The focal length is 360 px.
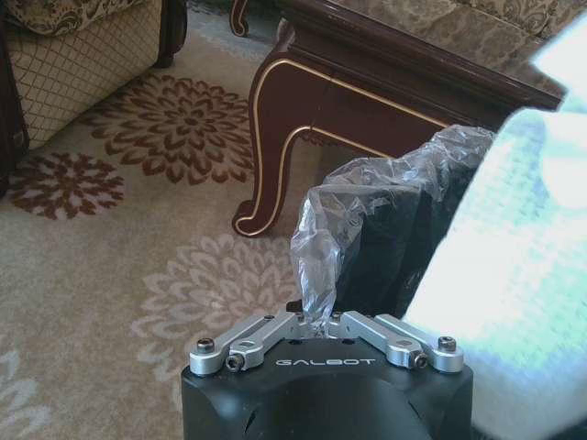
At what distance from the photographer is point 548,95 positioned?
49.8 centimetres
